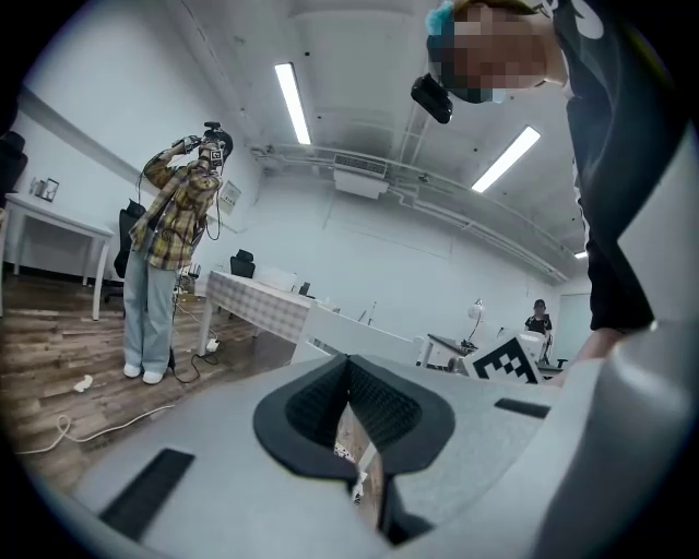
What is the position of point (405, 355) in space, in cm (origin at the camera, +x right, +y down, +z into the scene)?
(14.1, 19.7, 37.0)

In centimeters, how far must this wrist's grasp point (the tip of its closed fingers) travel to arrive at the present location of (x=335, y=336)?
38.7

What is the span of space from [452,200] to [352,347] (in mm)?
3874

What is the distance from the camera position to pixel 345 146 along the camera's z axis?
2596 mm

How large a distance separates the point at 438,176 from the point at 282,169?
10.467ft

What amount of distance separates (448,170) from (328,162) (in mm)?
2303

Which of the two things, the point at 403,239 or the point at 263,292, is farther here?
the point at 403,239

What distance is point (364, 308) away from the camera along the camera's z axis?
9.854 ft

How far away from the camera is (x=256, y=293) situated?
1.06m

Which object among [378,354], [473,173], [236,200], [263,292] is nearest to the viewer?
[378,354]

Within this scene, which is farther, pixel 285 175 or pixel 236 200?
pixel 285 175

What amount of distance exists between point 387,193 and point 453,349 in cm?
318.5

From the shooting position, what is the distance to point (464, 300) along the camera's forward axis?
295.5 cm

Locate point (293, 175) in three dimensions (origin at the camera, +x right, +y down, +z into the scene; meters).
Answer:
(-1.247, -2.287, 3.295)

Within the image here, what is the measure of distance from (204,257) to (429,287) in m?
4.35

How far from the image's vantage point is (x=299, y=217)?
3.25m

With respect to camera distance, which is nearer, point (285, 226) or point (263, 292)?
point (263, 292)

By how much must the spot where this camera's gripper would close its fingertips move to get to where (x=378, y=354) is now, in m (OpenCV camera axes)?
(0.071, 0.153, 0.295)

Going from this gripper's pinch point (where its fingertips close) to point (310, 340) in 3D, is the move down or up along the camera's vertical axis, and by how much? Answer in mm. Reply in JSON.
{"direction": "down", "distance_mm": 162}

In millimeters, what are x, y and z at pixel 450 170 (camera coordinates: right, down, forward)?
(1940, -1998, 2518)

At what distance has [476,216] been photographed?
9.859 feet

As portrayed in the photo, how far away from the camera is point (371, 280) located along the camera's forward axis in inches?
120.34

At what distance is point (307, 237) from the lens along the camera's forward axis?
10.482 ft

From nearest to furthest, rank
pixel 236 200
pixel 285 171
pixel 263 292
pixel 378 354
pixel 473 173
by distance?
pixel 378 354 → pixel 263 292 → pixel 473 173 → pixel 236 200 → pixel 285 171

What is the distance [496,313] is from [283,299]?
13.873ft

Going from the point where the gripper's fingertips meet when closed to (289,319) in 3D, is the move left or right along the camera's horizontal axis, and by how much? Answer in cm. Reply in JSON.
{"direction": "left", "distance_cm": 39.2}

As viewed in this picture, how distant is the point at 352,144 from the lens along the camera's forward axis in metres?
2.52
